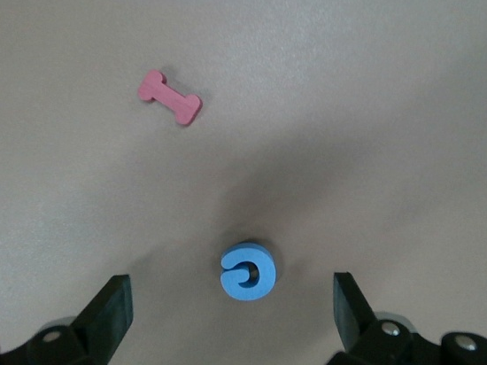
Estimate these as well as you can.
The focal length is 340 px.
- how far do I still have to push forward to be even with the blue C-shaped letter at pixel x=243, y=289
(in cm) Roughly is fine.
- About 3 cm.
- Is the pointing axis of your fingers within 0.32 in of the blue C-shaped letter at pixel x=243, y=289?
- No.
